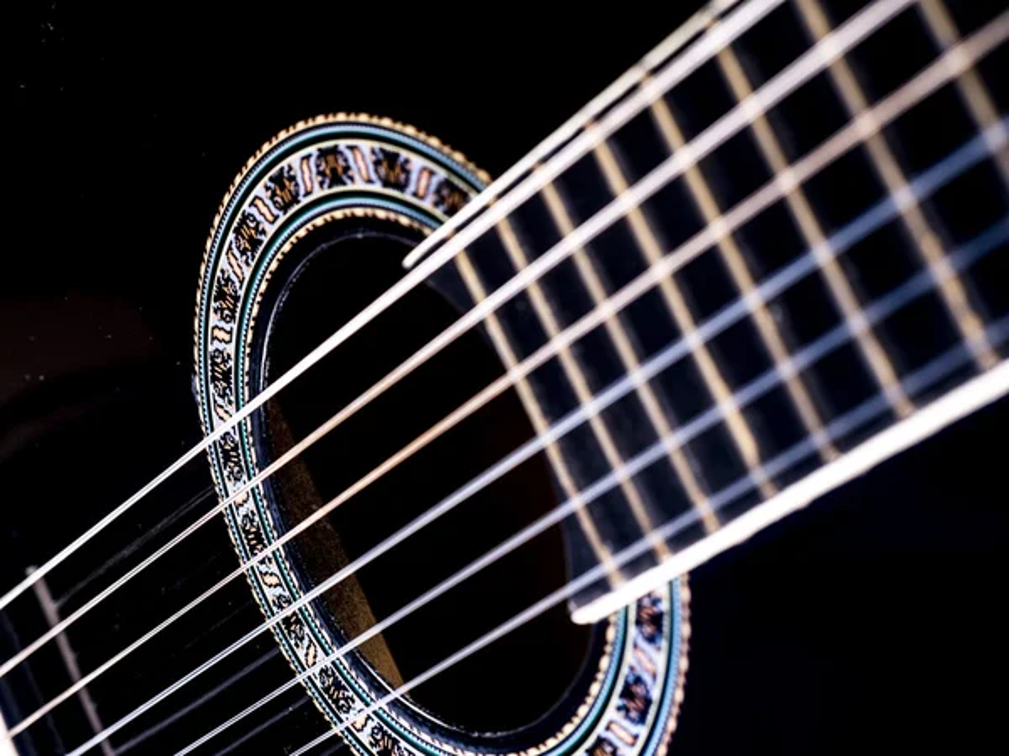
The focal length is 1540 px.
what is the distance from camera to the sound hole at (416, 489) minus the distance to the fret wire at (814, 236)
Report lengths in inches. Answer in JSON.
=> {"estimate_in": 3.0}
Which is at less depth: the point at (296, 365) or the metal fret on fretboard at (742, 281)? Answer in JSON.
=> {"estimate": "metal fret on fretboard at (742, 281)"}
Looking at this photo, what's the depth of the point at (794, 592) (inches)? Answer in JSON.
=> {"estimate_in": 8.5}
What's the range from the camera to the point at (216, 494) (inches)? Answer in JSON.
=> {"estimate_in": 11.2}
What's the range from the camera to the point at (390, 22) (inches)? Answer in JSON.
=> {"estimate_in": 9.2}
